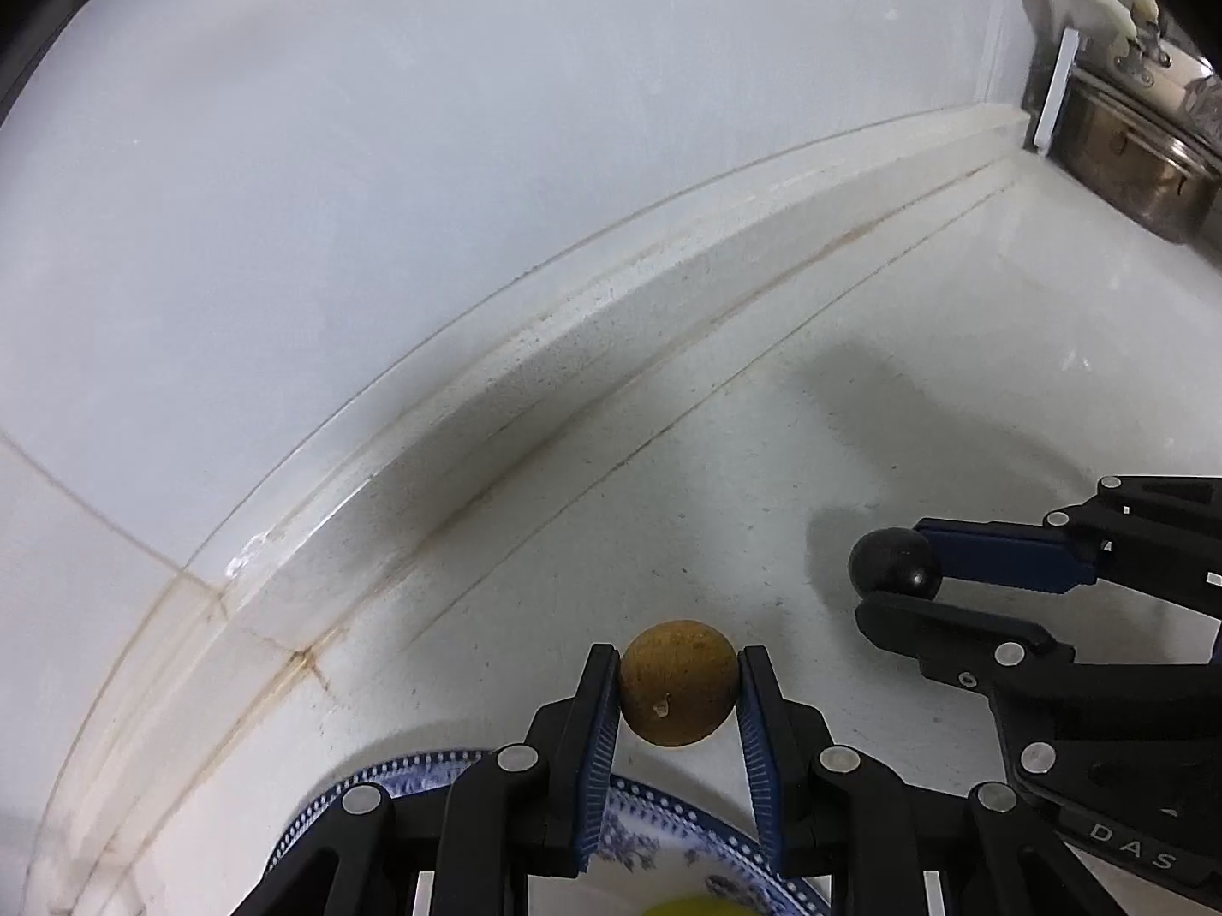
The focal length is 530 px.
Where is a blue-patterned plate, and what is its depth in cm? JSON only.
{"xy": [662, 847], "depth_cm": 12.5}
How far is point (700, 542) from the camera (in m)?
0.18
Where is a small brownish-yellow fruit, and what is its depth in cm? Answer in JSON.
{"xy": [681, 674], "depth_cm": 10.7}
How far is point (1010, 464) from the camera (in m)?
0.19
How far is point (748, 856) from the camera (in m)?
0.12
